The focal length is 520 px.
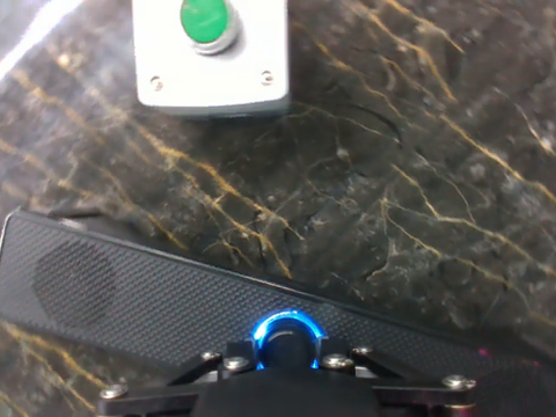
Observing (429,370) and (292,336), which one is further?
(429,370)

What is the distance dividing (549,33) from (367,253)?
169 millimetres

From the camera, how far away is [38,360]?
33.5cm

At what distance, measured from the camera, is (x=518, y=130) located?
309 mm

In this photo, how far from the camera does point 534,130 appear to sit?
12.15 inches

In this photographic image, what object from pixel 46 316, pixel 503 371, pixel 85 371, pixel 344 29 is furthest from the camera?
pixel 85 371

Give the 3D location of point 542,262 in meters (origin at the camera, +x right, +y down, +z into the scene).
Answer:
(0.160, 0.033, 0.313)

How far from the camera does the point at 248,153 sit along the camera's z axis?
1.050ft

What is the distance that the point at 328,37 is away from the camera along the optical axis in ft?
1.025

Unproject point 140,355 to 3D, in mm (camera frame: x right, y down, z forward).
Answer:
(-71, 76, 274)

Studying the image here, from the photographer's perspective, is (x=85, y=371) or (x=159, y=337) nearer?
(x=159, y=337)

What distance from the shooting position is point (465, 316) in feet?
1.043

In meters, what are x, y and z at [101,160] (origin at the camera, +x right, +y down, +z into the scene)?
(-0.108, -0.030, 0.325)

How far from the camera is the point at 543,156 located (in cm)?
30.9

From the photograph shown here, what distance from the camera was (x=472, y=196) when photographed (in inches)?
12.33

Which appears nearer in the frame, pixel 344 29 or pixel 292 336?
pixel 292 336

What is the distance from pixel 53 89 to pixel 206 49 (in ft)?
0.446

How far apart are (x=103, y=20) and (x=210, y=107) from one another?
4.71 inches

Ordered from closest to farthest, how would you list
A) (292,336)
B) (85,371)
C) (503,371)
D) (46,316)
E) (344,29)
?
1. (292,336)
2. (503,371)
3. (46,316)
4. (344,29)
5. (85,371)

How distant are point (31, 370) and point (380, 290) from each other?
0.223 m

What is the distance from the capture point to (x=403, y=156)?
314mm

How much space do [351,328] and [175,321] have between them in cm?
9.0

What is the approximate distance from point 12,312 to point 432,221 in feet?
0.784
